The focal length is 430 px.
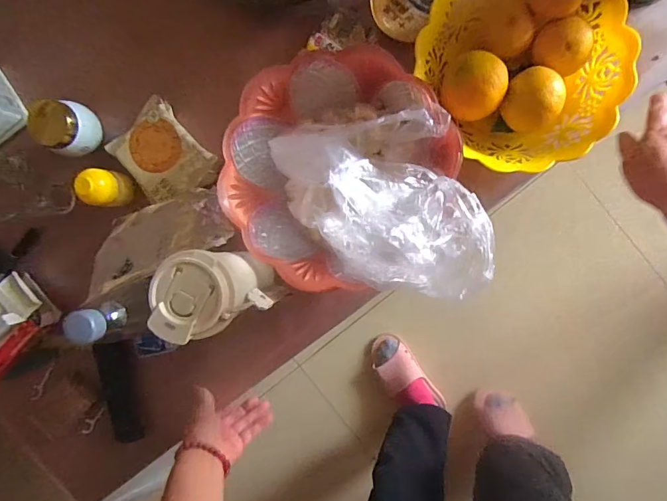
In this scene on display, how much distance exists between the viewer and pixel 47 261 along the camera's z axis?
710 millimetres

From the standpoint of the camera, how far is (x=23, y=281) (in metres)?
0.643

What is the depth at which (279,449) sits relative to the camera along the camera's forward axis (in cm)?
127.0

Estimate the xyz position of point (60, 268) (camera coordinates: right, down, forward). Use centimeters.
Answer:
(-44.3, 2.9, 73.4)

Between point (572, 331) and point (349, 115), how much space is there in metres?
0.763

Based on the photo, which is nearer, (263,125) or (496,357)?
(263,125)

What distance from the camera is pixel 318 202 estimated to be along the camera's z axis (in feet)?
1.184

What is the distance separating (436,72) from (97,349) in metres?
0.610

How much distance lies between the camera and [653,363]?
83.6 centimetres

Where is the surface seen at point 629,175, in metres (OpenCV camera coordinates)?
(0.316, -0.081, 0.443)

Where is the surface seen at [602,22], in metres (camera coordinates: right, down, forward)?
(0.313, -0.265, 0.484)

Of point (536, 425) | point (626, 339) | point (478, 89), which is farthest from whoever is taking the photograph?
point (536, 425)

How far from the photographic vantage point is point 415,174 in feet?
1.246

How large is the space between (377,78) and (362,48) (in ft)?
0.126

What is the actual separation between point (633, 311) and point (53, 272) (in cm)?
108.1

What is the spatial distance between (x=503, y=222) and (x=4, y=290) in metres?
0.952

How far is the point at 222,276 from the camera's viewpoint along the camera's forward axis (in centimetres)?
42.9

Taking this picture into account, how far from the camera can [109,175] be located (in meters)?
0.583

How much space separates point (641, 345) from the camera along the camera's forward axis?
85.1 centimetres

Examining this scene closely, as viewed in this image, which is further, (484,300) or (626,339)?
(484,300)

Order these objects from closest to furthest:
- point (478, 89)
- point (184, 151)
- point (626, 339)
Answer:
point (478, 89), point (184, 151), point (626, 339)

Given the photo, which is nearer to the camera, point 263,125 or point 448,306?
point 263,125

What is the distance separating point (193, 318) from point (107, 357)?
0.320 m
